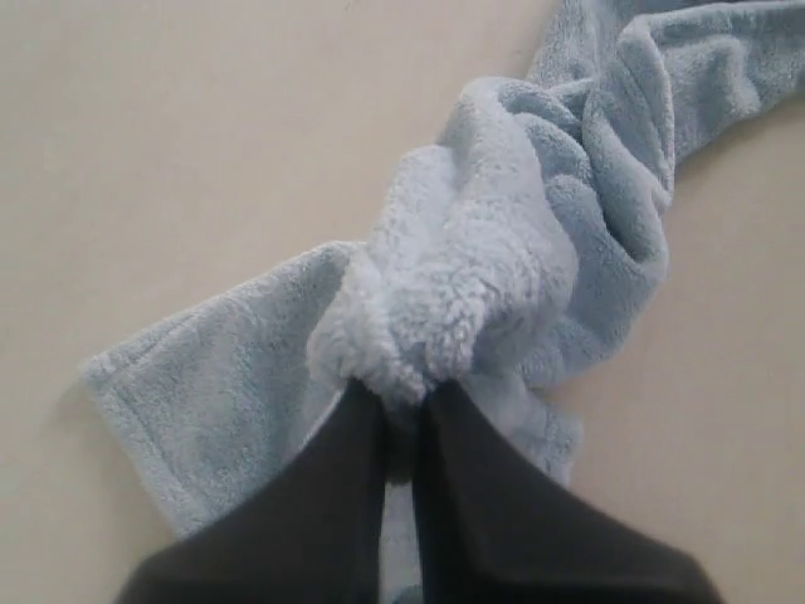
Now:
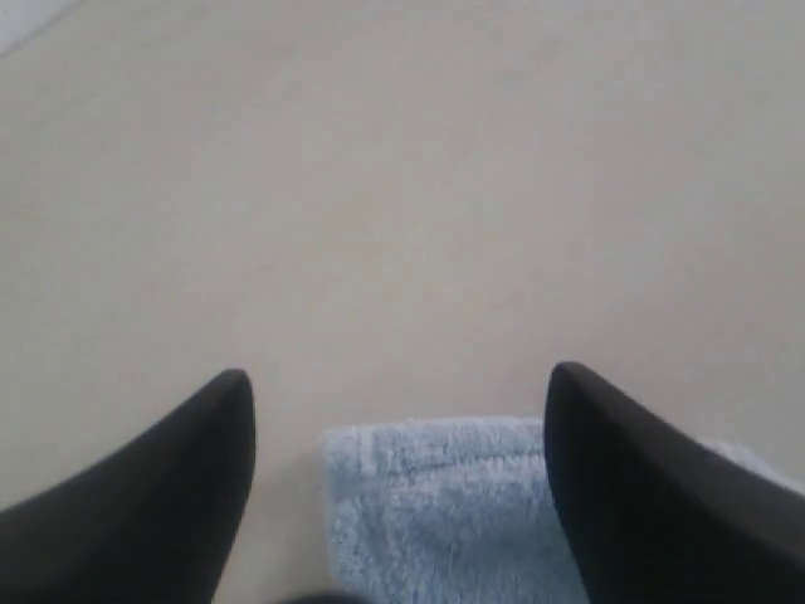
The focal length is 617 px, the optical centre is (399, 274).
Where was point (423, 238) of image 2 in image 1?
[123, 278]
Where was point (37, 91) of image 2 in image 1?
out of view
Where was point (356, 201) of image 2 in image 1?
[71, 268]
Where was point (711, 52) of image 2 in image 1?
[269, 118]
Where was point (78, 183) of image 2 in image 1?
out of view
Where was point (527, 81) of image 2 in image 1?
[165, 161]
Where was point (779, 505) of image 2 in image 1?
on the gripper
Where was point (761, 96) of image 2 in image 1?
[301, 138]
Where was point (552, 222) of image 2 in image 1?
[201, 243]
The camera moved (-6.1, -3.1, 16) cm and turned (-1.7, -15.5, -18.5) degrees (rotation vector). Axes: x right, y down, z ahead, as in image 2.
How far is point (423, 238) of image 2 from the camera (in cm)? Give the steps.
Match in image 1: (123, 278)
Lens distortion: small
Without the rotation = (123, 278) rotated by (1.7, 15.5, 18.5) degrees = (317, 205)
Parallax in x = 317 - 423 = -106 px
Pixels from centre = 317 - 399 = -82 px
Depth = (focal length × move right - pixels from centre × move ahead) / parallax = (617 × (-6.1) - (-82) × 16) / (-106) = (-3763.7 - (-1312)) / (-106) = -2451.7 / (-106) = 23.1 cm
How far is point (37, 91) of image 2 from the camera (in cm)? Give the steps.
Match in image 1: out of view, so can't triangulate
Depth by eye ≈ 30.3 cm
